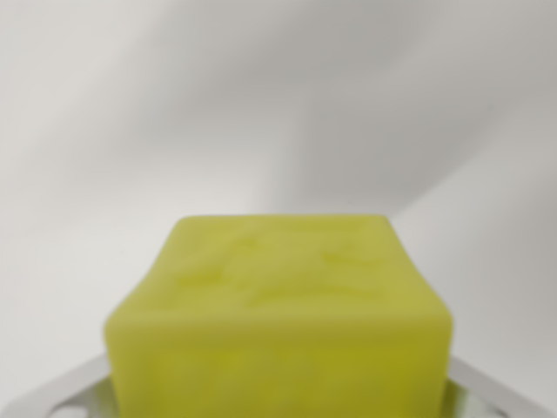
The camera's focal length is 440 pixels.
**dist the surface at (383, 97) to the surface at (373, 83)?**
Somewhere around 8 mm.

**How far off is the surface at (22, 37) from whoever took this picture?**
183 mm or so.

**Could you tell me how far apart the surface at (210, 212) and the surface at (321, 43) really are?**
I get 88 mm.

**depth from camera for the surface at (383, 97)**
It's roughly 189 mm from the lens.

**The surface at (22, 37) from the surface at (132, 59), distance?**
Estimated: 46 mm.

